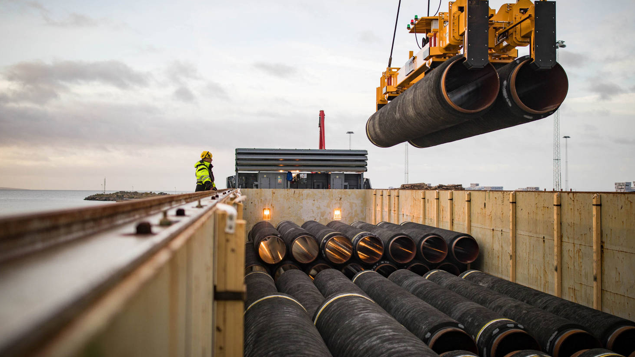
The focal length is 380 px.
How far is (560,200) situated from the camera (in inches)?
269

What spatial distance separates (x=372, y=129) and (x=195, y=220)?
868 centimetres

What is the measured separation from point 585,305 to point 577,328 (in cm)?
121

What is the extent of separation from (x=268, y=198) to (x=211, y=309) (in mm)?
13263

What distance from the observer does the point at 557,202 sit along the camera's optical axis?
22.5ft

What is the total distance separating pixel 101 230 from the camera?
1.38 meters

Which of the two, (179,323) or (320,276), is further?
(320,276)

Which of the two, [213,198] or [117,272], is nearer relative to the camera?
[117,272]

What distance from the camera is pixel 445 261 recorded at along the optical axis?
919cm

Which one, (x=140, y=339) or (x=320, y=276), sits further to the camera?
(x=320, y=276)

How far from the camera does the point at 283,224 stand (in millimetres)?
12724

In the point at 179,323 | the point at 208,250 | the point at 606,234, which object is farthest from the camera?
the point at 606,234

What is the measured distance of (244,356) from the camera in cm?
354

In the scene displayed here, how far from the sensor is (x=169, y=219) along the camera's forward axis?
181 centimetres

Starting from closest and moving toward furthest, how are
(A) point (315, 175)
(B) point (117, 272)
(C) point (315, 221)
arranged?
(B) point (117, 272) → (C) point (315, 221) → (A) point (315, 175)

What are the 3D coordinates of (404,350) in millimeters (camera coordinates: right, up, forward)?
(768, -1530, 3388)

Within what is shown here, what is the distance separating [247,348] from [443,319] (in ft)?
8.73

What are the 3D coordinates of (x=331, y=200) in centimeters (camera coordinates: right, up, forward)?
(57, -94, 1598)

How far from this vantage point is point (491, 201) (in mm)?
8834

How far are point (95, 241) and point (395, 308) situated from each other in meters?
5.39

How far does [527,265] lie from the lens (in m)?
7.67

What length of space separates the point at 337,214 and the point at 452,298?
10.0 metres

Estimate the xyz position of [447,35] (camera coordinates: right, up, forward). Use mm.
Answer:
(2513, 2767, 7356)
